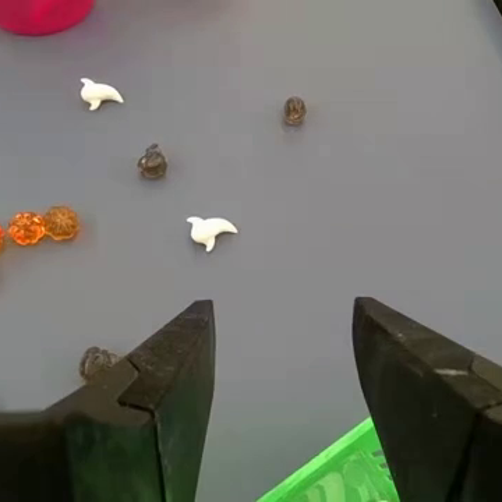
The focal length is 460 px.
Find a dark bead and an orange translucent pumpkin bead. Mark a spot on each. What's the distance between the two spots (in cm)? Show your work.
Dark bead: pixel (152, 162), depth ≈ 32.9 cm
Orange translucent pumpkin bead: pixel (25, 225), depth ≈ 30.3 cm
Offset across the image ≈ 9.3 cm
Depth offset = 32.9 - 30.3 = 2.6 cm
Distance = sqrt(offset across the image^2 + depth offset^2) = sqrt(9.3^2 + 2.6^2) = 9.7 cm
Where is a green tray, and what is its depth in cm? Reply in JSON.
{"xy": [345, 476], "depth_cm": 23.9}
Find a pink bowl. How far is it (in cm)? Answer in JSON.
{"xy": [16, 21], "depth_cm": 38.5}
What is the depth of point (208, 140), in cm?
35.3
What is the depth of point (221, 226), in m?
0.313
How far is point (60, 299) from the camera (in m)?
0.289
